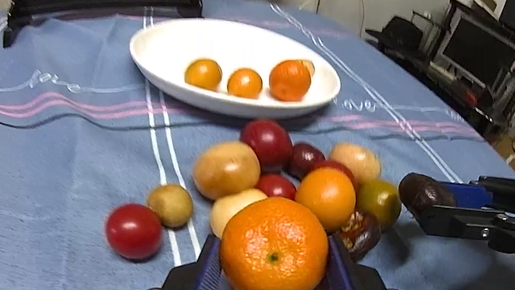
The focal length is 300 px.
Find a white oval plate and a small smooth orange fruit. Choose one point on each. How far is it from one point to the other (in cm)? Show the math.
White oval plate: pixel (164, 49), depth ≈ 33.5 cm
Small smooth orange fruit: pixel (273, 250), depth ≈ 10.4 cm
Gap in the image plane ≈ 22.3 cm
Depth gap = 33.5 − 10.4 = 23.1 cm
Total distance = √(gap in the image plane² + depth gap²) = √(22.3² + 23.1²) = 32.1 cm
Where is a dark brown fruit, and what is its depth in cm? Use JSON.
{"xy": [421, 193], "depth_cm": 16.0}
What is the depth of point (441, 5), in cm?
134.8
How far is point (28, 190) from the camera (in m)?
0.149
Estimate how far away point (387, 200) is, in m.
0.205
